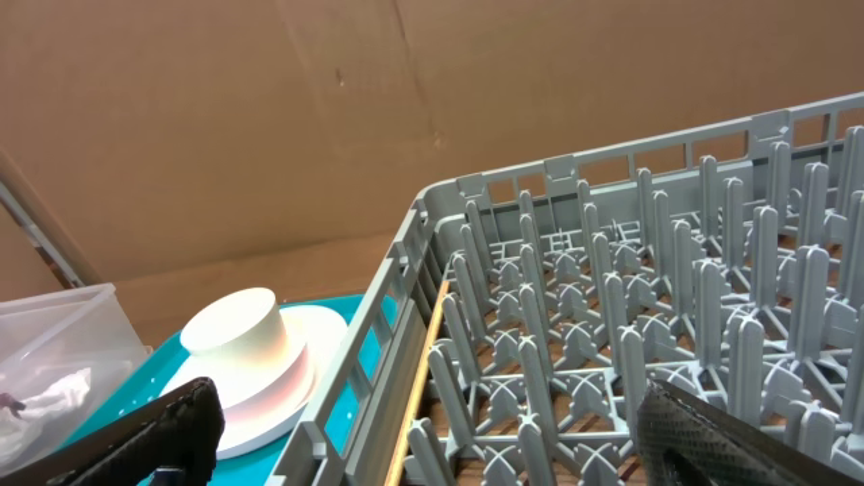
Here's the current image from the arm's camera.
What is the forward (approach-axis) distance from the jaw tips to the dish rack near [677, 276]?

around 21.2 cm

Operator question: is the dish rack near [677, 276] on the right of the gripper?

yes

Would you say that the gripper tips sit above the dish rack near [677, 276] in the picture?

no

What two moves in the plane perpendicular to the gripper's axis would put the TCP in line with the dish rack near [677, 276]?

right by 18.3 cm, down by 8.6 cm

